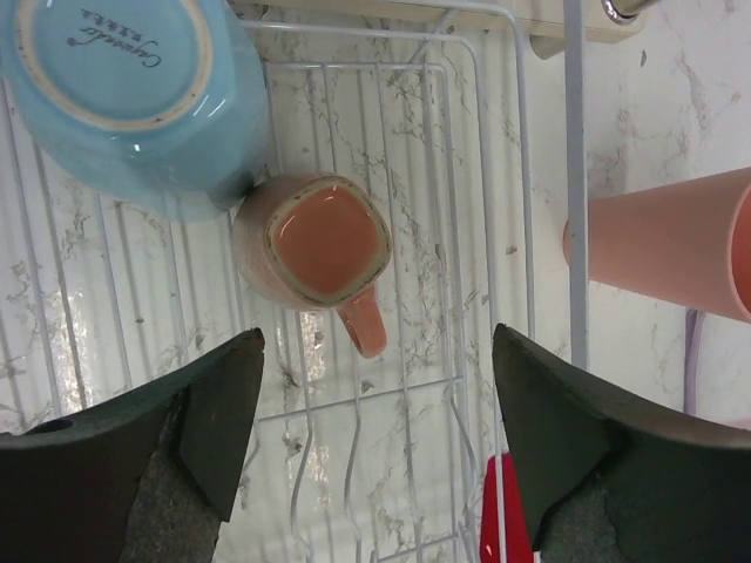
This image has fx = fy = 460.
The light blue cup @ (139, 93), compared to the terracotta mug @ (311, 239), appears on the left side in the image.
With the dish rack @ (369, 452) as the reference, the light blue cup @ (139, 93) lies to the left in the picture.
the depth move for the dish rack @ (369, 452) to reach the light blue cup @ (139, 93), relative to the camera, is closer
